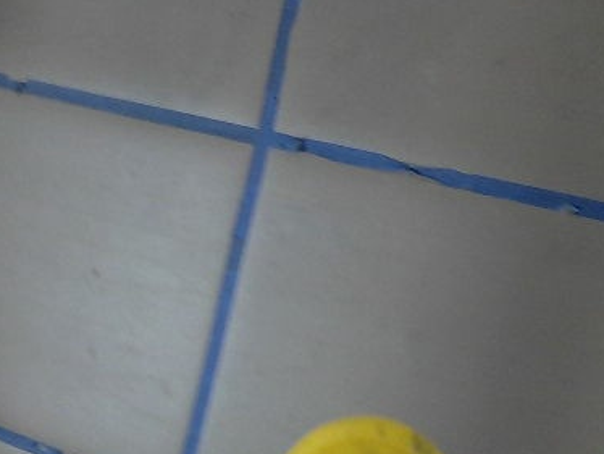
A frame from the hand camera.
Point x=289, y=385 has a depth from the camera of 44.7 cm.
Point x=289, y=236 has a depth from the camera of 44.4 cm.
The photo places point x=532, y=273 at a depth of 39.9 cm.
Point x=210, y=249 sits 46.1 cm from the camera.
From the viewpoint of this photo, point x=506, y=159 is 40.2 cm away.
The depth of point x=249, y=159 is 45.0 cm.
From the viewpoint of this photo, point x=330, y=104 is 43.3 cm away.
